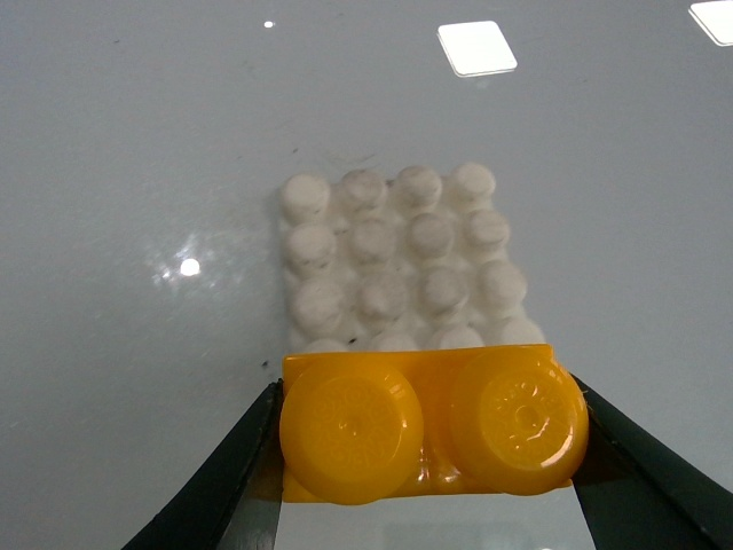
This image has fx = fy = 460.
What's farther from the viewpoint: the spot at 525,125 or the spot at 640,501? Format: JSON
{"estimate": "spot at 525,125"}
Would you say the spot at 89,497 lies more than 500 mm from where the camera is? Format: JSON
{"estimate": false}
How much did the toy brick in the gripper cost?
Can't tell from the photo.
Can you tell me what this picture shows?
A dark gripper holds an orange toy brick with two round studs in front of a white studded brick on a shiny grey surface.
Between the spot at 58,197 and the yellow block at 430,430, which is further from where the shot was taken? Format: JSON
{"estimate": "spot at 58,197"}
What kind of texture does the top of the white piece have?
Rows of raised round studs
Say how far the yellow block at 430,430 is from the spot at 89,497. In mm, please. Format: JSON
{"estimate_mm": 195}
